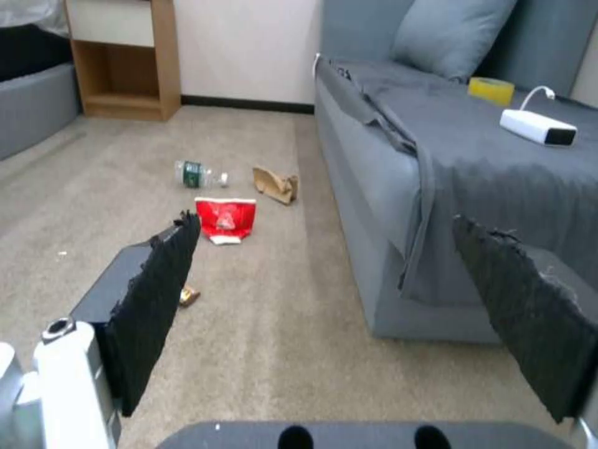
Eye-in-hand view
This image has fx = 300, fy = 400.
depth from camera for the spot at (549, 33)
96.9 centimetres or so.
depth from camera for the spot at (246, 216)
85.3 centimetres or so.
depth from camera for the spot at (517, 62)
108.2 centimetres or so.
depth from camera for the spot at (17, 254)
72.8 centimetres or so.
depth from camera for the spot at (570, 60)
95.5 centimetres or so.
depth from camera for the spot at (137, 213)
91.0 centimetres or so.
